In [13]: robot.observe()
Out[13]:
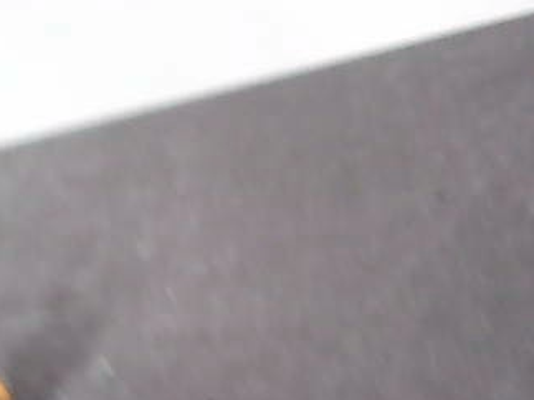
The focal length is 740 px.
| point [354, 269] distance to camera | 41 centimetres. |
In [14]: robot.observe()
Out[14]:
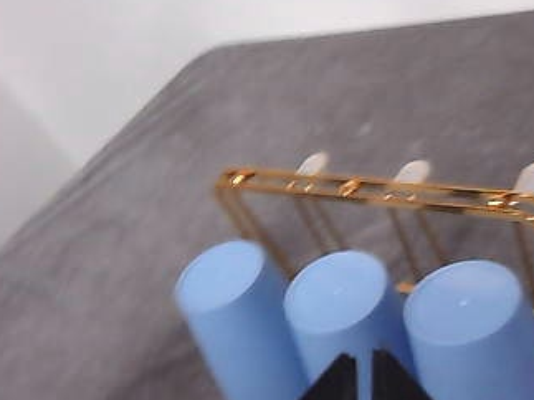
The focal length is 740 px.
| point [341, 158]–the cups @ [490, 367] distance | 45 centimetres. |
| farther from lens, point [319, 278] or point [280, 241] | Point [280, 241]. |
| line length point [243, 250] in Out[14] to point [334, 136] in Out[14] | 37 centimetres. |
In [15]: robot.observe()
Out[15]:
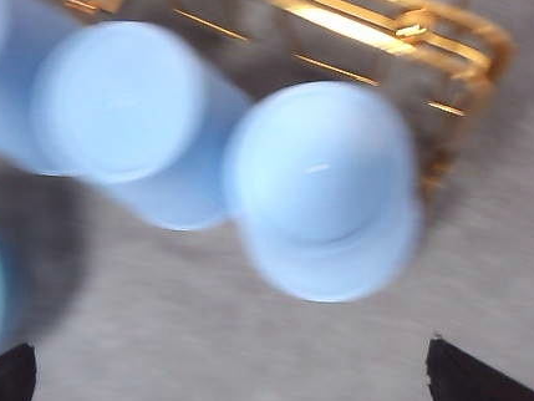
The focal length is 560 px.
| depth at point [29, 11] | 23 centimetres. |
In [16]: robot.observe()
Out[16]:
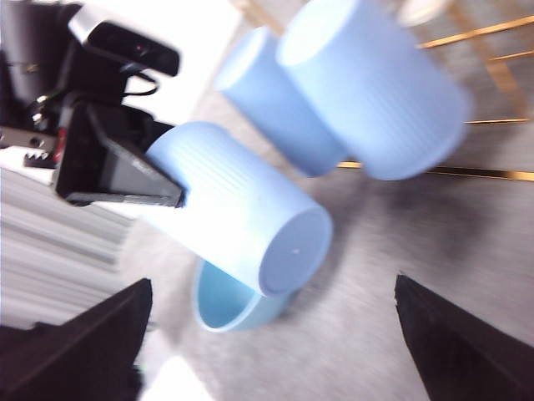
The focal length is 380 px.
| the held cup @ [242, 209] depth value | 21 centimetres. |
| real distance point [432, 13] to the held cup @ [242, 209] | 13 centimetres. |
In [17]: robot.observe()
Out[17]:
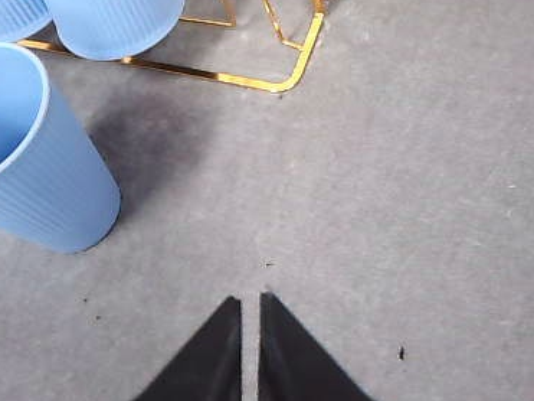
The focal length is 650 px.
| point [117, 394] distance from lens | 34 centimetres. |
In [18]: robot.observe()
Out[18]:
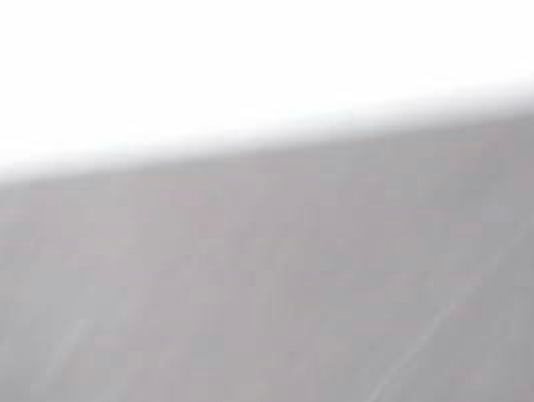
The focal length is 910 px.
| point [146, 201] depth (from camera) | 64 centimetres. |
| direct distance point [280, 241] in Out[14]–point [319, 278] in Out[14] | 30 centimetres. |
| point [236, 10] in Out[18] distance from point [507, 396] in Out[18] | 39 centimetres. |
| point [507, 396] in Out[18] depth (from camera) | 43 centimetres. |
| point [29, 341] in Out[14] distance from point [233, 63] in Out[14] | 49 centimetres. |
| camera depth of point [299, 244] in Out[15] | 18 centimetres. |
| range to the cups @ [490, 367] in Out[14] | 32 centimetres. |
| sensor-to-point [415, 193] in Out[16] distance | 30 centimetres. |
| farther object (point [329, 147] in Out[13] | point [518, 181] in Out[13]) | Point [329, 147] in Out[13]. |
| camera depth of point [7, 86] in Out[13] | 73 centimetres. |
